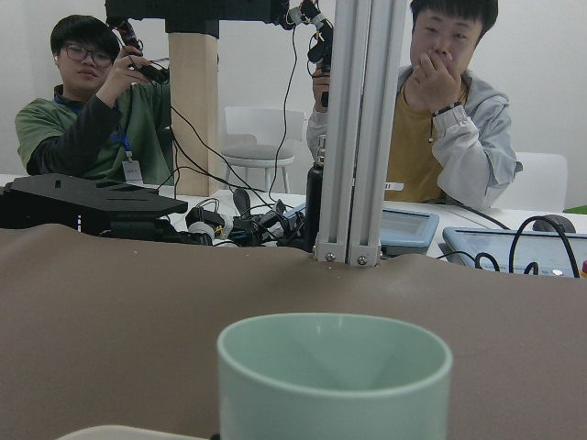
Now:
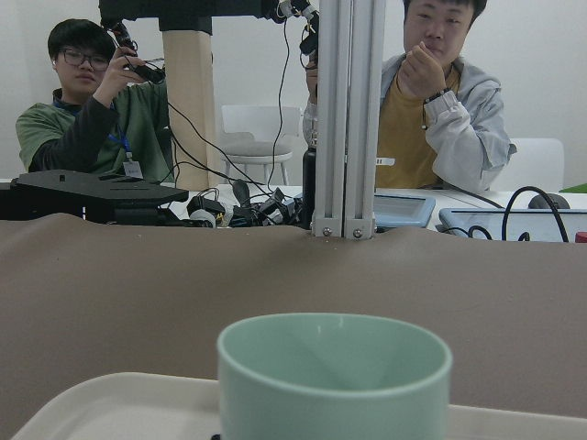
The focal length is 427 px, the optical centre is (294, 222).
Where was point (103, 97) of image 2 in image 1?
[106, 97]
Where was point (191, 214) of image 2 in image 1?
[189, 225]
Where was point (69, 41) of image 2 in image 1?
[72, 36]
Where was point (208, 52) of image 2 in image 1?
[214, 56]
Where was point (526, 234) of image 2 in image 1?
[534, 264]
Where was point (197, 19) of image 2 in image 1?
[204, 22]
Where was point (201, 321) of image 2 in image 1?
[195, 358]
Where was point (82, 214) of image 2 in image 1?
[76, 226]
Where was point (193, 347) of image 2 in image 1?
[186, 391]
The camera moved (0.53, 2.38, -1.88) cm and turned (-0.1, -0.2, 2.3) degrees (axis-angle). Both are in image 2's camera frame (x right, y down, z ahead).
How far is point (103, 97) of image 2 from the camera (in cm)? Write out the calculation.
In image 1: (106, 97)
Lens distortion: small
Without the rotation = (106, 97) rotated by (0.1, 0.2, -2.3) degrees = (103, 104)
Shift in y = 104 - 97 = 7 px, too small to triangulate
Depth ≈ 113.2 cm
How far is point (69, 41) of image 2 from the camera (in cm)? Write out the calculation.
In image 1: (72, 36)
Lens distortion: small
Without the rotation = (72, 36) rotated by (0.1, 0.2, -2.3) degrees = (66, 44)
Shift in x = 66 - 69 = -3 px, too small to triangulate
Depth ≈ 137.1 cm
